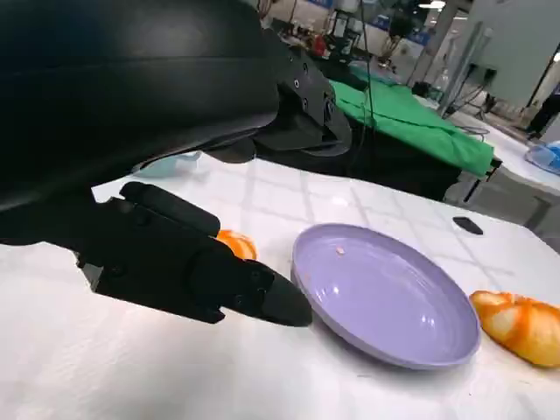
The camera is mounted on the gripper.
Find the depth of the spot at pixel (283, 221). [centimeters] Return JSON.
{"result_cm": 43.9}
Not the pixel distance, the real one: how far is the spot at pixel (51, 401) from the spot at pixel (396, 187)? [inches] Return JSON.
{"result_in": 32.0}
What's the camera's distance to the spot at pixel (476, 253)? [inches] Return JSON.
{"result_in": 21.1}
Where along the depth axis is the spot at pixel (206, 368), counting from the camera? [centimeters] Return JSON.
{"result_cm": 23.7}
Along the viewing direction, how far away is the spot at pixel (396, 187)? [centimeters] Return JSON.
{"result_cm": 87.0}
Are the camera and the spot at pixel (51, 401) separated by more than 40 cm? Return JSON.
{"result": false}
